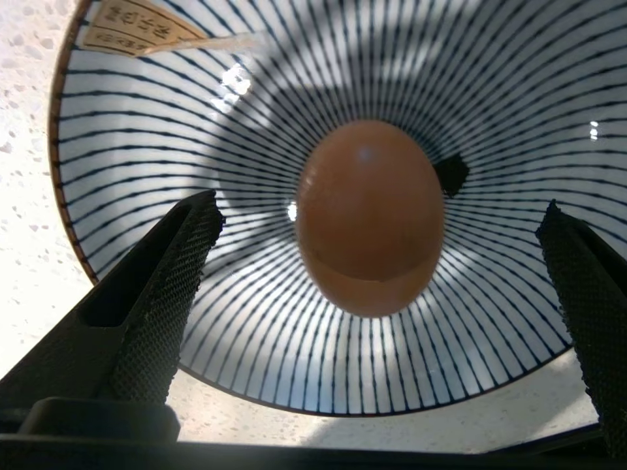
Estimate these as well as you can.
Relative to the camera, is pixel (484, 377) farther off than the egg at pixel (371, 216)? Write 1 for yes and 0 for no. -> 1
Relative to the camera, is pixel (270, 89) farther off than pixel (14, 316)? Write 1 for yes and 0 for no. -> 0
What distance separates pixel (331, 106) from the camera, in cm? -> approximately 12.5 cm
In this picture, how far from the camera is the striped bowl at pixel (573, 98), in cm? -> approximately 12.0 cm
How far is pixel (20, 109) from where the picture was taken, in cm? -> approximately 13.1 cm
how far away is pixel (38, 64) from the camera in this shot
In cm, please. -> approximately 12.4 cm
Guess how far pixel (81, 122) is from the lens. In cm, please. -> approximately 11.0 cm
